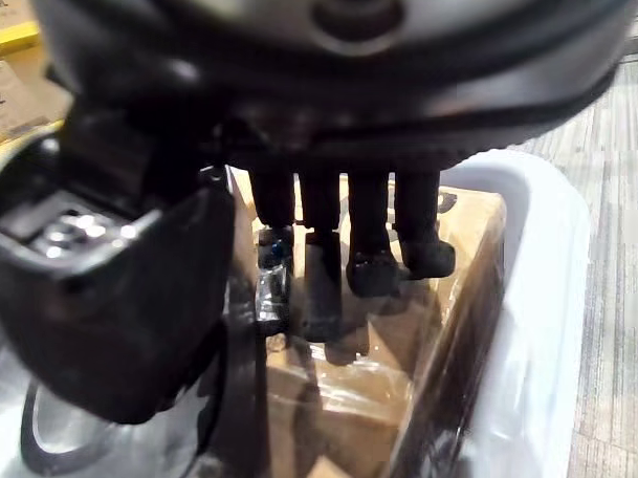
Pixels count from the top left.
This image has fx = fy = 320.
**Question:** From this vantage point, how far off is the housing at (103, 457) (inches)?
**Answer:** Roughly 4.3 inches

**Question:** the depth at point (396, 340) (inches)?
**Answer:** Roughly 4.0 inches

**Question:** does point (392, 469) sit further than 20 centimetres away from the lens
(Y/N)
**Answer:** N

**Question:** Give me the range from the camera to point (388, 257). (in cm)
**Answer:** Roughly 9.9 centimetres

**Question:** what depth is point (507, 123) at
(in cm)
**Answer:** Roughly 5.7 centimetres

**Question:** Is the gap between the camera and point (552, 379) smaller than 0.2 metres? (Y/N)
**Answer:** Y

